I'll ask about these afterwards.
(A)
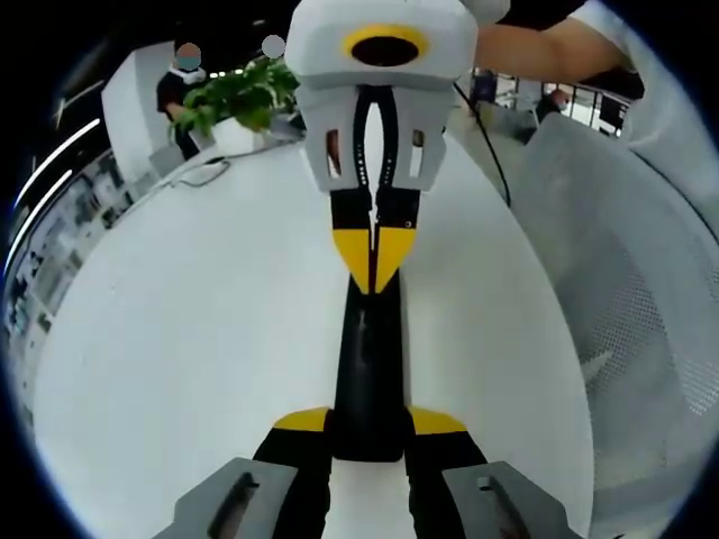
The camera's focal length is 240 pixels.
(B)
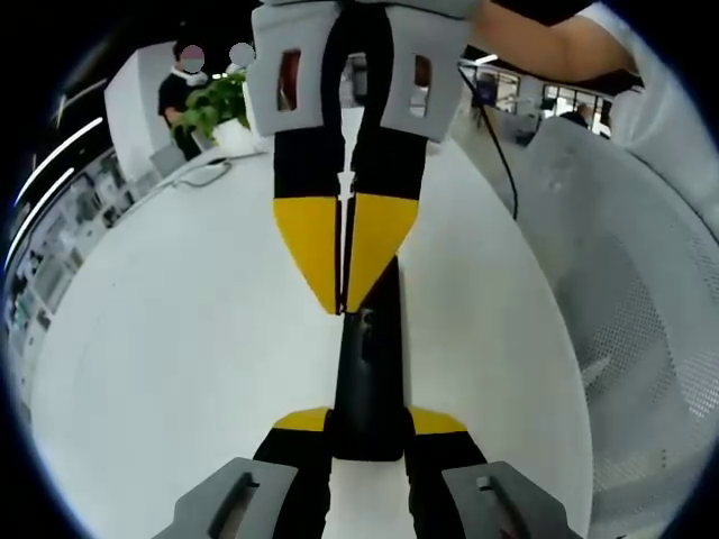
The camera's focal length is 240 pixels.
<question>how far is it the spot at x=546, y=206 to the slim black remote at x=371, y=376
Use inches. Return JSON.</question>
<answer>{"estimate_in": 11.5}</answer>
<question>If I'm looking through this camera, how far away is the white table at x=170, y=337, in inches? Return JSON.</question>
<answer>{"estimate_in": 6.2}</answer>
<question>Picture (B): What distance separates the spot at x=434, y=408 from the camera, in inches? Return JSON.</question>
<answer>{"estimate_in": 4.9}</answer>
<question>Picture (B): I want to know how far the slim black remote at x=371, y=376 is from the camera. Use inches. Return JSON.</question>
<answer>{"estimate_in": 4.9}</answer>
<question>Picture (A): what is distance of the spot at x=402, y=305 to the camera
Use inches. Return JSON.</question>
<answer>{"estimate_in": 6.8}</answer>
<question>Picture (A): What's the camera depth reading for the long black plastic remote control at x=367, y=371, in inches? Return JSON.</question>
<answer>{"estimate_in": 5.1}</answer>
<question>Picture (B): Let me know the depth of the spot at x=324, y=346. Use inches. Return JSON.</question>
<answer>{"estimate_in": 6.1}</answer>
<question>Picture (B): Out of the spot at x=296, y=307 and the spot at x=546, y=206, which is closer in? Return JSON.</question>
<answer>{"estimate": "spot at x=296, y=307"}</answer>
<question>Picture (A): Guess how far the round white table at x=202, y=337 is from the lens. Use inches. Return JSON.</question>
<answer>{"estimate_in": 6.3}</answer>
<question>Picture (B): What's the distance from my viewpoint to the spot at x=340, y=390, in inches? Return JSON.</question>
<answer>{"estimate_in": 4.9}</answer>
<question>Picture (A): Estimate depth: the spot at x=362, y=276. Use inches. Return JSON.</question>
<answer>{"estimate_in": 5.8}</answer>
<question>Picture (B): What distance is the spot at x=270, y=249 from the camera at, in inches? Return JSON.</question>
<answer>{"estimate_in": 8.9}</answer>
